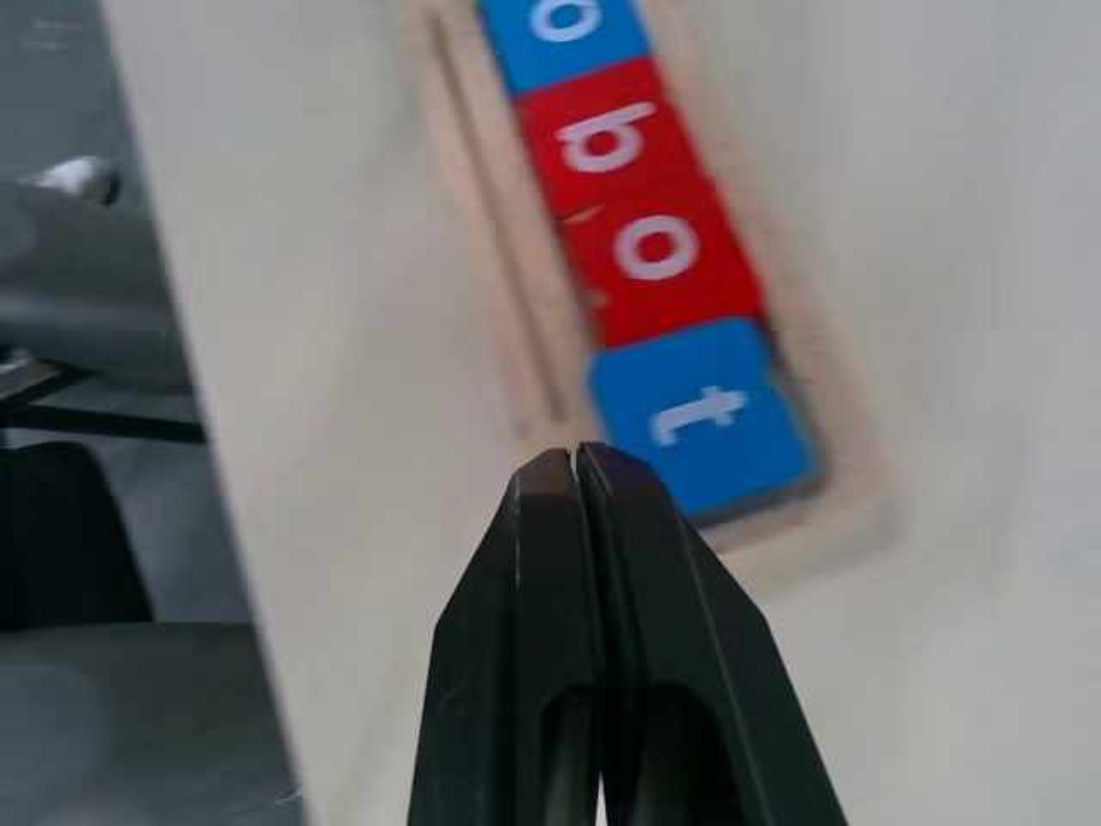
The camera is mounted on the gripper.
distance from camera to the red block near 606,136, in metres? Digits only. 0.139
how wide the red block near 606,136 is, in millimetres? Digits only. 31
